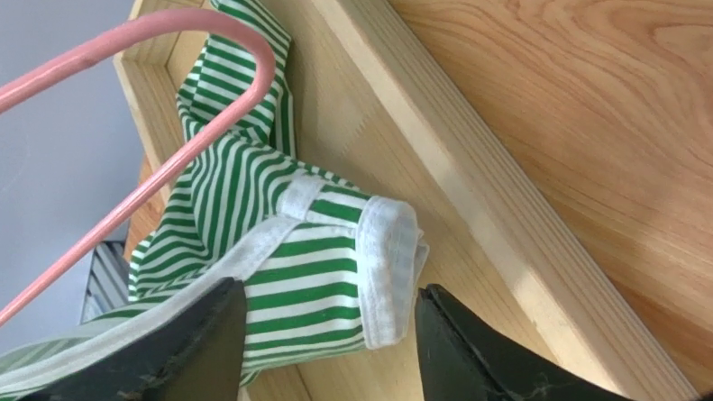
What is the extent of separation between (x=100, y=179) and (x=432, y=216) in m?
0.52

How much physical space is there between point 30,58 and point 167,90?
170 mm

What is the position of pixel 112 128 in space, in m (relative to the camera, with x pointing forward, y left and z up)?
(0.689, 0.294, 0.086)

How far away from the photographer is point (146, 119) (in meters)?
0.52

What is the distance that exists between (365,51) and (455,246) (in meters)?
0.12

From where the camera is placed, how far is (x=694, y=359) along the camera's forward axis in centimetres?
23.6

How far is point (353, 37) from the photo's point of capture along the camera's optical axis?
0.32 metres

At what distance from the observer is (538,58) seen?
292mm

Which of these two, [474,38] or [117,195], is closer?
[474,38]

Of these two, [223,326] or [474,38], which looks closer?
[223,326]

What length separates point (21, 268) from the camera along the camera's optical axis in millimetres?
695

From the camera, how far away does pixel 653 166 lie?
25.1cm

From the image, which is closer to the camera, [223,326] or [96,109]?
[223,326]

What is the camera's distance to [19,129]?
2.052 ft

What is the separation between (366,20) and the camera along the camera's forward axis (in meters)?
0.33

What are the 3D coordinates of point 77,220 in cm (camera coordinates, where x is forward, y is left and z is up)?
(71.2, 35.0, -2.5)

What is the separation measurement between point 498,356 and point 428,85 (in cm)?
23.2
